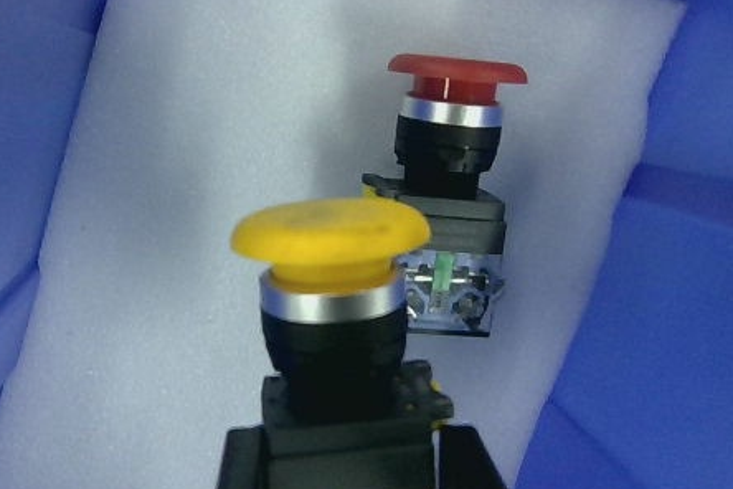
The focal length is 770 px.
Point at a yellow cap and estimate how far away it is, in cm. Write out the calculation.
Location: (335, 245)
Edges: (231, 246), (420, 246)
Apparent size = 420 - 231 = 189 px
True size ≈ 3.9 cm
Depth = focal length × true size / apparent size = 770 × 3.9 / 189 = 15.9 cm
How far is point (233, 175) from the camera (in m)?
0.248
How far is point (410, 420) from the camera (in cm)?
14.9
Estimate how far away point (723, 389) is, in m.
0.199
